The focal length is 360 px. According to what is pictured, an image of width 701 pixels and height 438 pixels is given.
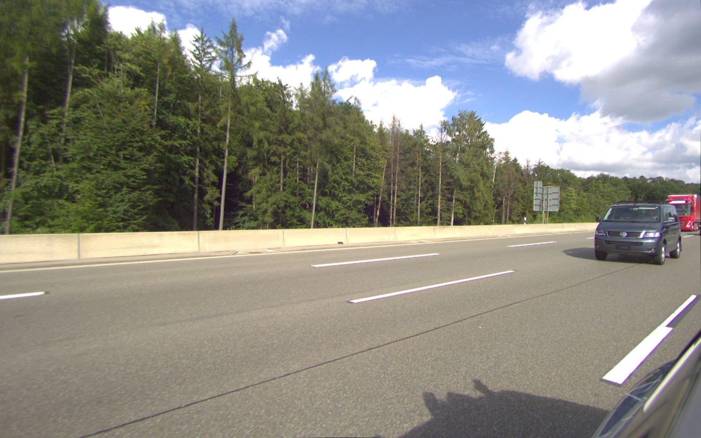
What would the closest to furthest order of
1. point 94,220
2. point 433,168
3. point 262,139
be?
point 94,220
point 262,139
point 433,168

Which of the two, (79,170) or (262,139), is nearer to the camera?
(79,170)

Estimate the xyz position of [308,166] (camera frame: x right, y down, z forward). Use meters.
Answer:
(-5.30, -6.61, 51.44)

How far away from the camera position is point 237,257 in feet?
40.0

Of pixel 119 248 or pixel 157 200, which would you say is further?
pixel 157 200

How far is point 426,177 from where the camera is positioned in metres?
57.9

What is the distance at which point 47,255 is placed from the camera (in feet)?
34.0

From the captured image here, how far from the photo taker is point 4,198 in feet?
92.1

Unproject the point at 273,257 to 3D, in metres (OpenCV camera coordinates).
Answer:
(-2.45, 1.39, 12.31)

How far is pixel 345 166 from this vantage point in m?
48.5

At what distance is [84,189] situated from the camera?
28.4m

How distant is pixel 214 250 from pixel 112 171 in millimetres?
24277

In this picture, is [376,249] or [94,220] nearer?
[376,249]

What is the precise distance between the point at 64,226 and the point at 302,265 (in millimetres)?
26254

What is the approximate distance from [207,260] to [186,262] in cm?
65

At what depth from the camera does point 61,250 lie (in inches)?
419

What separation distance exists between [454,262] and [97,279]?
9385 mm

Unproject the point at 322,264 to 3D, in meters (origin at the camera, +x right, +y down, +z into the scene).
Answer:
(-0.68, 1.40, 10.58)

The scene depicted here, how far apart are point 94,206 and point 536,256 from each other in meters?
31.5

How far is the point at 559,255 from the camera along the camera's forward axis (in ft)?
44.6

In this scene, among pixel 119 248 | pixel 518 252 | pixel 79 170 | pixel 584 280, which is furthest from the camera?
pixel 79 170

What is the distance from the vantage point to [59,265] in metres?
9.83

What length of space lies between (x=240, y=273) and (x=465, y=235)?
731 inches
